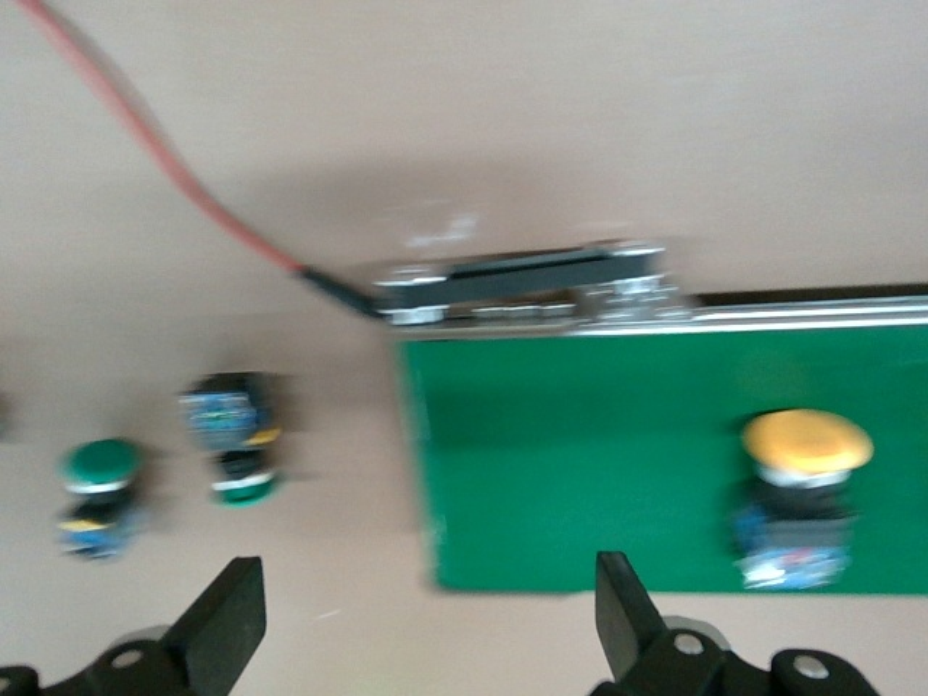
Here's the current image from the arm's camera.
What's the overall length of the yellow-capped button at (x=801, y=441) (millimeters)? 56 millimeters end to end.
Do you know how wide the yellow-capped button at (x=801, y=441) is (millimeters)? The yellow-capped button at (x=801, y=441): about 28 millimeters.
